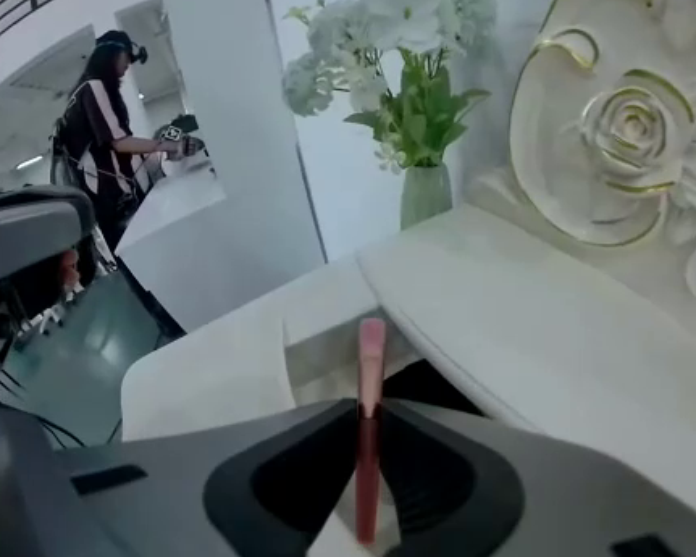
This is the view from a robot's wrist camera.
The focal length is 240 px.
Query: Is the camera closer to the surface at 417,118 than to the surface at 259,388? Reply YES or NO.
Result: YES.
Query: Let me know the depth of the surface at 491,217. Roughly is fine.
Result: 188 mm.
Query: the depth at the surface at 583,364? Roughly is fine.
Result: 87 mm.
